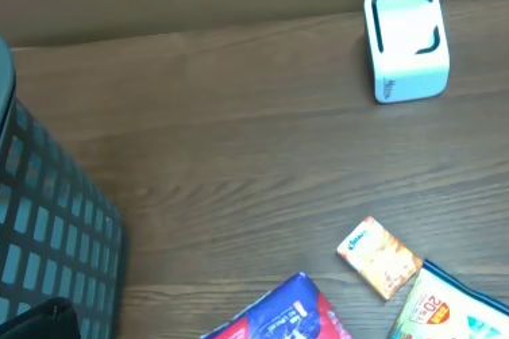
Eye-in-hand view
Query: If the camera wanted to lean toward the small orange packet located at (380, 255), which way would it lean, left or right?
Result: Right
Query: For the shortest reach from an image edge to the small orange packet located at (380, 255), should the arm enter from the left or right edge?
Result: Right
